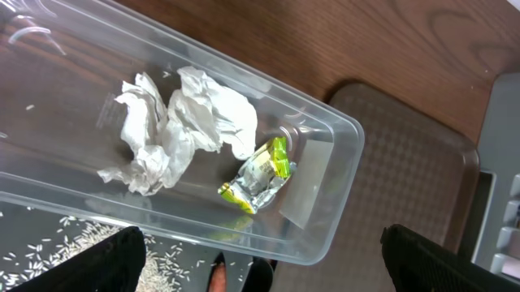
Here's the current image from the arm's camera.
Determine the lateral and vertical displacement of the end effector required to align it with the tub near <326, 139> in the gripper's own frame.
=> 6.5 centimetres right, 3.9 centimetres down
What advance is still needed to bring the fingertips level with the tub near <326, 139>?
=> 17.3 centimetres
